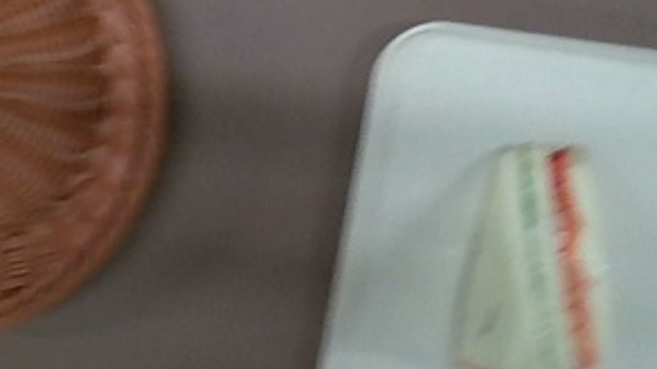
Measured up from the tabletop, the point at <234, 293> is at 0 cm.
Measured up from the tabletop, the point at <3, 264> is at 3 cm.
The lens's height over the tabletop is 51 cm.
